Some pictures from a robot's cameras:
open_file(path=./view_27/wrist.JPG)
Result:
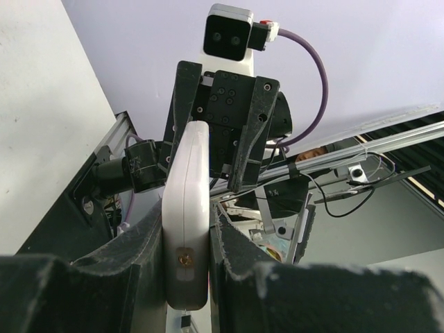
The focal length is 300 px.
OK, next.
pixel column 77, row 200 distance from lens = 0.451 m
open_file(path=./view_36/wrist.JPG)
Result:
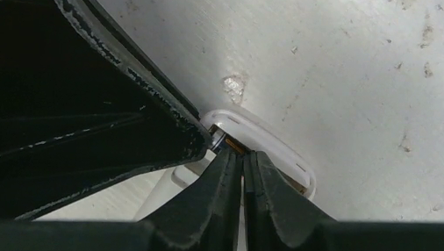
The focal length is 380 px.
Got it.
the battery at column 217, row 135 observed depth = 0.155 m
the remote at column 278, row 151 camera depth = 0.156 m
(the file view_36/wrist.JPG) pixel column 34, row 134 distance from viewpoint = 0.100 m
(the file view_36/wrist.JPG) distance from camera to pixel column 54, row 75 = 0.095 m
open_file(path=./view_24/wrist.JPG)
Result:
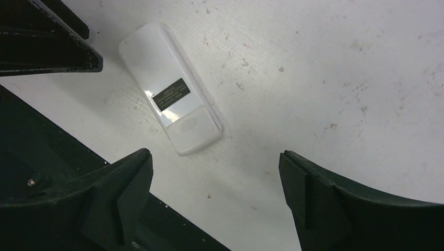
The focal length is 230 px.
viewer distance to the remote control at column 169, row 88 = 0.227 m
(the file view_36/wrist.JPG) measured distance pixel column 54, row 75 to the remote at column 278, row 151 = 0.091 m
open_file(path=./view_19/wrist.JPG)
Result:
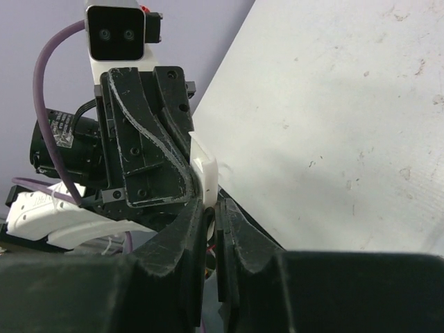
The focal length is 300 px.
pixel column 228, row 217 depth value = 0.113 m
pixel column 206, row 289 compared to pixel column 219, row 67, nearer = pixel column 206, row 289
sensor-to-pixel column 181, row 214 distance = 0.116 m
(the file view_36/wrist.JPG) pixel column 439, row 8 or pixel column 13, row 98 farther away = pixel column 439, row 8
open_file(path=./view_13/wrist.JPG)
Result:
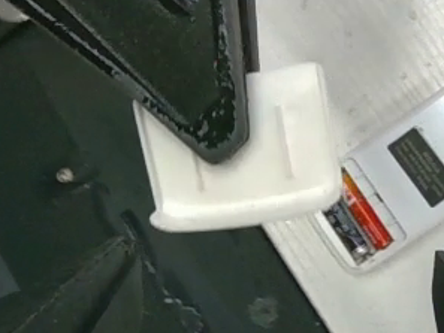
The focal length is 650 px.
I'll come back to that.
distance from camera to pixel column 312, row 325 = 0.333 m
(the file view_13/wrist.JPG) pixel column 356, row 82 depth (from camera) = 0.336 m
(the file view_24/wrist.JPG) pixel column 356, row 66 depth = 0.222 m
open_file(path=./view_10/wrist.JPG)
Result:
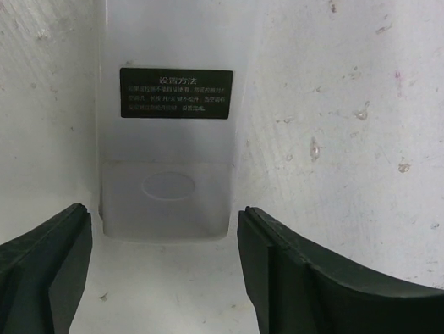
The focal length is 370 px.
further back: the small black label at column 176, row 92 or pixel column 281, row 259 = the small black label at column 176, row 92
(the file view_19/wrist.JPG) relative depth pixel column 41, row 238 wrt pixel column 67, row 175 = 0.183 m
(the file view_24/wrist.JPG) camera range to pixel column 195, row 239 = 0.259 m
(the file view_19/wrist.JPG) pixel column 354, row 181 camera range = 0.341 m
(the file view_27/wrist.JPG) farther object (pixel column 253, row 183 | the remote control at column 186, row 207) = pixel column 253, row 183
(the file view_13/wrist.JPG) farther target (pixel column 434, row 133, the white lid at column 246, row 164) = pixel column 434, row 133
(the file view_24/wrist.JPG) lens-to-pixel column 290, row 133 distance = 0.236 m
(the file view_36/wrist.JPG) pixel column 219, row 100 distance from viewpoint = 0.158 m
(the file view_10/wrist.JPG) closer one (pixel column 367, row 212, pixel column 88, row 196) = pixel column 88, row 196
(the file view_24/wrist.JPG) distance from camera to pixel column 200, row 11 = 0.233 m
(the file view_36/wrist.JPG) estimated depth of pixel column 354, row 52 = 0.141 m
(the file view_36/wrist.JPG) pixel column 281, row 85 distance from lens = 0.151 m
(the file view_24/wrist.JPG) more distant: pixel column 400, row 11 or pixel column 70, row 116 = pixel column 70, row 116
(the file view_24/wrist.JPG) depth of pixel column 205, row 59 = 0.238 m
